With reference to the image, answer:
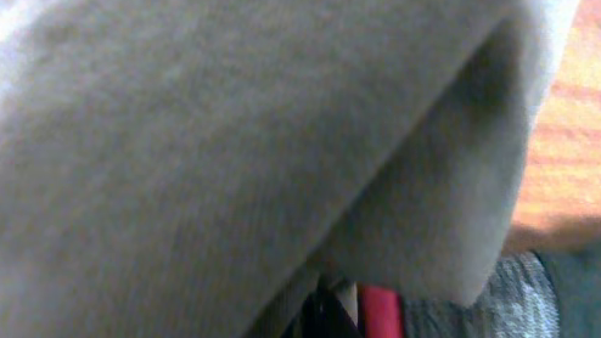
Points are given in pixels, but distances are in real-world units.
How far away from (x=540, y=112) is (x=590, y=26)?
0.046 metres

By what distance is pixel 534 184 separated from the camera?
125 mm

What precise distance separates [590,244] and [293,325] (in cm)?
9.9

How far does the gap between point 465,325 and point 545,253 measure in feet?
0.124

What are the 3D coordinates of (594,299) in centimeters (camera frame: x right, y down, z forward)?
(8.3, 3.7, 10.9)

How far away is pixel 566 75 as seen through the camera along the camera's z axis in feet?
0.458

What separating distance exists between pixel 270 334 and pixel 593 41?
0.157 m

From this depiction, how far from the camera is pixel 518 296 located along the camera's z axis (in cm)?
10.7

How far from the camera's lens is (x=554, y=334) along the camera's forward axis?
103 mm

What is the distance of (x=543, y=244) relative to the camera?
0.385 feet

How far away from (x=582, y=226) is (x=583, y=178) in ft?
0.055

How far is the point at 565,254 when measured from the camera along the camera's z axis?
0.376 ft

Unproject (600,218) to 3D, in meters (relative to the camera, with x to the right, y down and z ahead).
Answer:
(0.093, 0.015, 0.119)

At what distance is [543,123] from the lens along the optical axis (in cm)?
13.3

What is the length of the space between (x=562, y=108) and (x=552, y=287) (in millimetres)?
63

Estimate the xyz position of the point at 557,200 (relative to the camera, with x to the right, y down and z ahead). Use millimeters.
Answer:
(82, 10, 122)

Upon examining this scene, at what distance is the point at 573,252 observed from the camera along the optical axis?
0.115 metres

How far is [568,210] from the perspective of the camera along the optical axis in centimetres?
12.1
